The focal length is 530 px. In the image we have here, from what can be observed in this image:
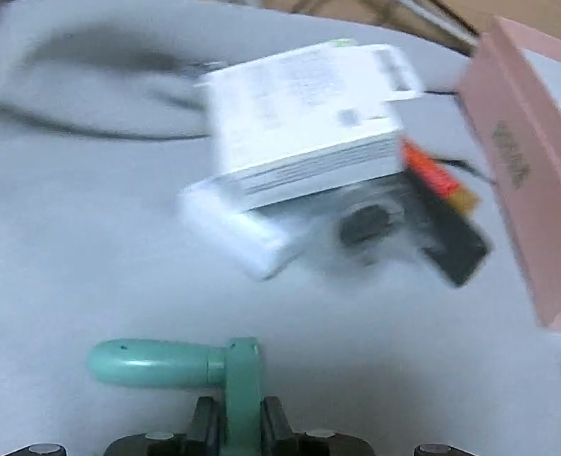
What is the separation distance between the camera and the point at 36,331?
167mm

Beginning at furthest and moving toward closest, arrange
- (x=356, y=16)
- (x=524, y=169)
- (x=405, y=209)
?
(x=356, y=16)
(x=524, y=169)
(x=405, y=209)

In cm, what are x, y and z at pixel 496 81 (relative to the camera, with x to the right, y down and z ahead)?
(13.5, -9.4, 30.3)

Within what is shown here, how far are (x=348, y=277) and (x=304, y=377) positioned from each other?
5.4 centimetres

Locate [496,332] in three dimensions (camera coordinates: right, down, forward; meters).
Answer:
(0.096, 0.044, 0.218)

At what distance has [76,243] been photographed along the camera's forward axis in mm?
199

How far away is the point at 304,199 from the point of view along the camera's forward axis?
0.198 m

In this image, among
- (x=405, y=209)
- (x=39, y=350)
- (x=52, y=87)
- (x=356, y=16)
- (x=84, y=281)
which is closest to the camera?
(x=39, y=350)

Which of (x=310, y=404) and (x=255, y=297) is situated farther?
(x=255, y=297)

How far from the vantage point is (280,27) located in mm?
279

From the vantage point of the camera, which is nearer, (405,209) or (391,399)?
(391,399)

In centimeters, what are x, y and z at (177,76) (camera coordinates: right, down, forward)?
(-5.4, -8.2, 27.3)

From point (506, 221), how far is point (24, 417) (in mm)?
252

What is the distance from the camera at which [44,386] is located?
0.153 metres

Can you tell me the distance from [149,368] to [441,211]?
130 millimetres

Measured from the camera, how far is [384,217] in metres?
0.204

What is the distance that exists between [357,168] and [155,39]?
12.5cm

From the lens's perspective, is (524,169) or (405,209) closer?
(405,209)

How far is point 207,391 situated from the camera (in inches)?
6.37

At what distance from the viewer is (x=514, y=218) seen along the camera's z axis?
0.267 metres

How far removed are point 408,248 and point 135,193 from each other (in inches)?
4.94

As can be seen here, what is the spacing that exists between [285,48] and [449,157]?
0.368 ft

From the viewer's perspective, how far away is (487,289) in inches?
9.27
